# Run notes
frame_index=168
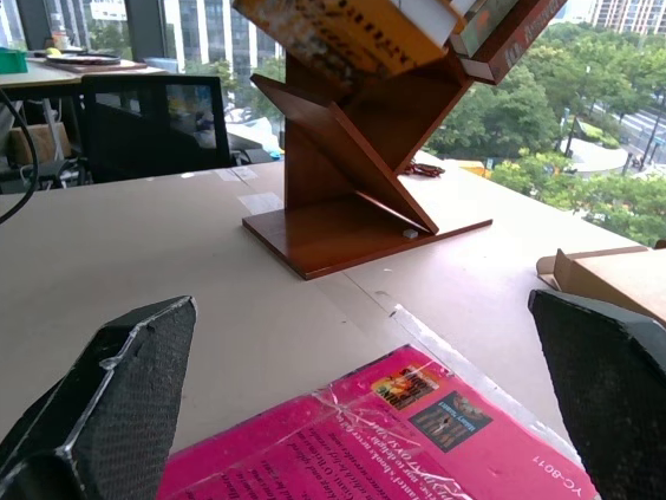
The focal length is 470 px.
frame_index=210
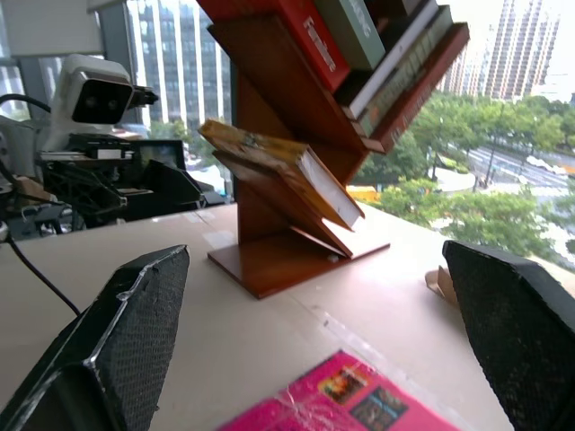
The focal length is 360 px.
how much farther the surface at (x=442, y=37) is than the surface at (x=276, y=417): 6in.
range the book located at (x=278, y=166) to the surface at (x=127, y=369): 14in.
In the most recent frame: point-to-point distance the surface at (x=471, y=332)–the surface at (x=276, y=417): 10in.
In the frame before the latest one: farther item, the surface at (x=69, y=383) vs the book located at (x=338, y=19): The book located at (x=338, y=19).
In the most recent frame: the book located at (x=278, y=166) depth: 16in.
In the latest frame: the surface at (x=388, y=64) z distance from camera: 17in.
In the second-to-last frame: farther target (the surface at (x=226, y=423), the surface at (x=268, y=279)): The surface at (x=268, y=279).
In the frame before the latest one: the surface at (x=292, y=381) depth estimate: 14in.
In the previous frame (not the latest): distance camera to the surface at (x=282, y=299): 18in.
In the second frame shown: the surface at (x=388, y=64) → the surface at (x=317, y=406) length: 15in.
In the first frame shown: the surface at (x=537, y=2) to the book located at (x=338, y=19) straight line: 7in.
